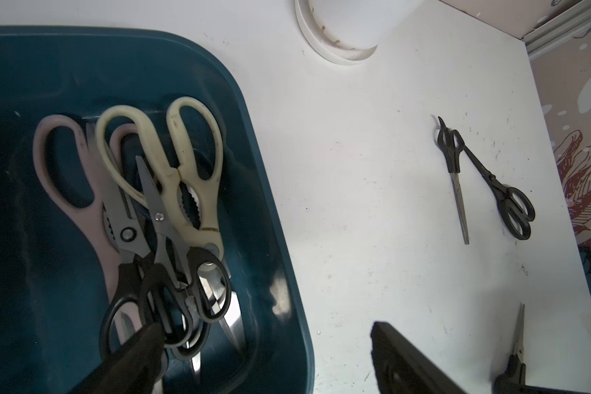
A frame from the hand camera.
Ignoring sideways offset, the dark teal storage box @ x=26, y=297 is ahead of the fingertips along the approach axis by 4 centimetres.
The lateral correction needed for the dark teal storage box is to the left.
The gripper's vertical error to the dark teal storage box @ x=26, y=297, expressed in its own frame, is 3 centimetres down.
